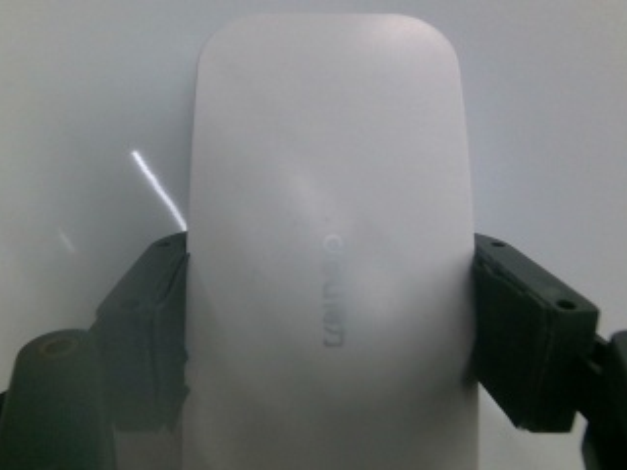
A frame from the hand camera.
The depth at the eraser at (x=332, y=196) is 88 millimeters.
The depth at point (x=598, y=400) is 68 millimeters.
The depth at point (x=371, y=353) is 85 millimeters.
The depth at point (x=216, y=239) is 86 millimeters.
The depth at point (x=316, y=314) is 85 millimeters.
The depth at point (x=49, y=429) is 47 millimeters.
Judging by eye, point (x=410, y=169) is 91 millimeters from the camera.
